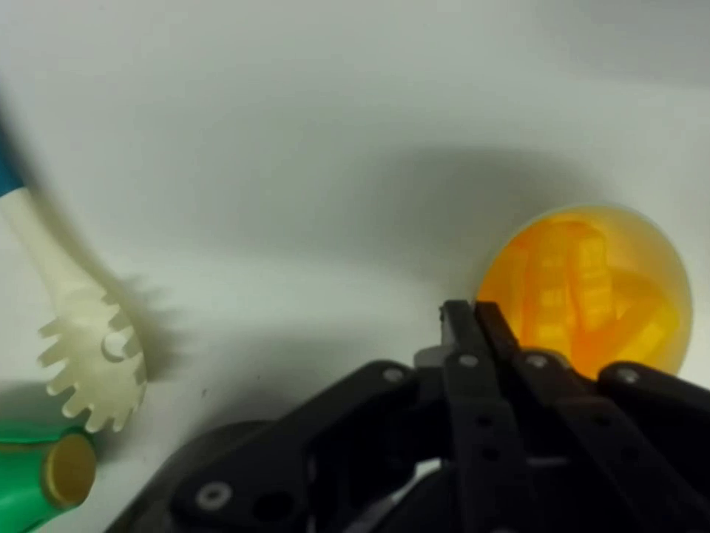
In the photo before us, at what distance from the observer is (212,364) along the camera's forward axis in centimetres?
22.1

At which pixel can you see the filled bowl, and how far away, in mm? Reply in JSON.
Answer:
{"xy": [654, 255], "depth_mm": 177}

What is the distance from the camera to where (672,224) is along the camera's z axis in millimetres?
200

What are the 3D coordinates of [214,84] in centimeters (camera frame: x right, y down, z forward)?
(-5.1, -6.7, 20.1)

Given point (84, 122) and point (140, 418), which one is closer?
point (84, 122)

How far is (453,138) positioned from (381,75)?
3.5 centimetres

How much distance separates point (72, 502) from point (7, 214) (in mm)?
109

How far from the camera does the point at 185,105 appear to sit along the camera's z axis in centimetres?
20.3

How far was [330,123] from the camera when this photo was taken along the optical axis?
0.659 feet

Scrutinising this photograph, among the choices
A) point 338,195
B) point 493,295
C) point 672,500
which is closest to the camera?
point 672,500

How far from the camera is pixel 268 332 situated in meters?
0.217

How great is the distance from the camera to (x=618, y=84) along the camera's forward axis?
193mm

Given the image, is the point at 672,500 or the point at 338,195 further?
the point at 338,195

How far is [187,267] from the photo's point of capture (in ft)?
0.701

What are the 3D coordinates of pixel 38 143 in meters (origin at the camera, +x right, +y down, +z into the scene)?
(-0.119, -0.046, 0.209)

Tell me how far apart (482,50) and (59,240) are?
17.6 centimetres

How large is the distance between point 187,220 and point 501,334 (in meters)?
0.128

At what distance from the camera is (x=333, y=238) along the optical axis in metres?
0.208
